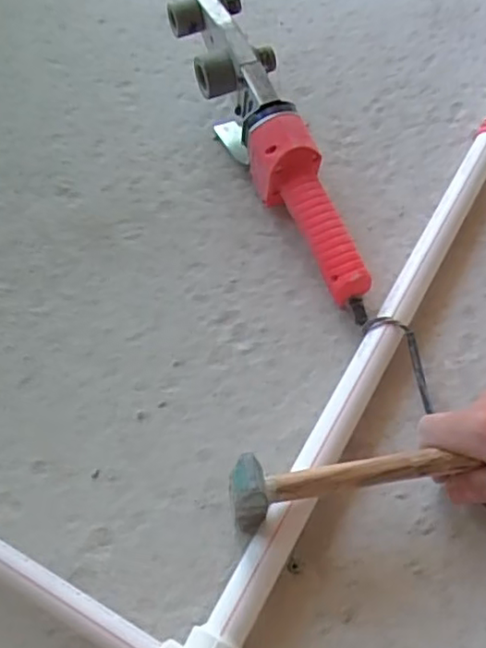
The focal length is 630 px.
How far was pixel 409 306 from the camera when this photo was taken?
49.9cm

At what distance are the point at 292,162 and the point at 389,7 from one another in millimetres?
321

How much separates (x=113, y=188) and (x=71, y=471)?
273 millimetres

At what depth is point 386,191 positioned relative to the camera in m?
0.585

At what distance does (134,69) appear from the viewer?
2.230ft

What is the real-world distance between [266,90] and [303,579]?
384 mm

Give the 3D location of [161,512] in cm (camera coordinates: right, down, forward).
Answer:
(-5.8, 13.4, 45.6)

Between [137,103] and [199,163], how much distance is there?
0.117 meters

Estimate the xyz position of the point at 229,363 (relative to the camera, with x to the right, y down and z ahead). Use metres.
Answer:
(-0.011, 0.031, 0.508)

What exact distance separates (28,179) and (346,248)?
0.325m

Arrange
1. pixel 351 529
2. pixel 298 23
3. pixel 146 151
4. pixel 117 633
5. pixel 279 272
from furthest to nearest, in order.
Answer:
pixel 298 23, pixel 146 151, pixel 279 272, pixel 351 529, pixel 117 633

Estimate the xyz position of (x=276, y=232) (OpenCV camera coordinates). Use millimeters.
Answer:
(31, -84, 567)

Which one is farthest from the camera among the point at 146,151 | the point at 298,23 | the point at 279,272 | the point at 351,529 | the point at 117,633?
the point at 298,23

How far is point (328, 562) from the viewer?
17.17 inches

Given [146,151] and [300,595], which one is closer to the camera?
[300,595]

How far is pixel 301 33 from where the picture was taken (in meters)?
0.696

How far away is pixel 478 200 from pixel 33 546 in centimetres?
47.0

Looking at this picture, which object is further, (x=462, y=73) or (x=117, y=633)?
(x=462, y=73)

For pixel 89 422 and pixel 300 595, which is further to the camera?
pixel 89 422

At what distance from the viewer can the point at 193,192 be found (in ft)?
1.932

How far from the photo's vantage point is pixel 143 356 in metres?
0.511

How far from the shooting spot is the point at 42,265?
1.824 feet

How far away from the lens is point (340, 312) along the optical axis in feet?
1.742
